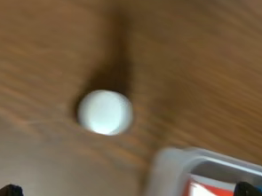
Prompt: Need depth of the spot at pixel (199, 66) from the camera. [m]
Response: It's roughly 0.322 meters from the lens.

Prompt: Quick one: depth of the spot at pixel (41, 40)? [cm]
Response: Close to 29.6 centimeters.

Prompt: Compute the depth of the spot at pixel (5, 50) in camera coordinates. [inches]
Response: 11.4 inches, roughly.

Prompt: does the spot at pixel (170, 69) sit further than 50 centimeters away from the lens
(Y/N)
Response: N

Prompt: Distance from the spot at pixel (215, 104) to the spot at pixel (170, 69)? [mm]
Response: It comes to 64 millimeters.

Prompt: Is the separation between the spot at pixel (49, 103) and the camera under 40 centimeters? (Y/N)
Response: Y

